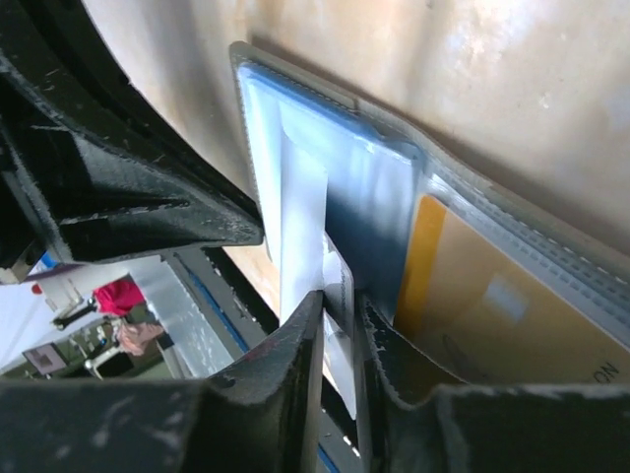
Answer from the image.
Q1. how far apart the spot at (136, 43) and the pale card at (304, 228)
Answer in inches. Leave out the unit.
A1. 6.9

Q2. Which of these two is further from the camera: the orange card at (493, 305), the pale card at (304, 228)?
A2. pale card

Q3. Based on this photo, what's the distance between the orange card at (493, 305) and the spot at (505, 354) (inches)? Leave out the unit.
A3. 0.5

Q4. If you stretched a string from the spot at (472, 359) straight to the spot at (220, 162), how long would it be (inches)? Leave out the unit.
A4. 6.2

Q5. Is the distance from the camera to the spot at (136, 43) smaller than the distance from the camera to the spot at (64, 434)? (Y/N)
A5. N.

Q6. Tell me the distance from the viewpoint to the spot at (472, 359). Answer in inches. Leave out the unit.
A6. 4.3

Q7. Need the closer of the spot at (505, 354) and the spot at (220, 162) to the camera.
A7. spot at (505, 354)

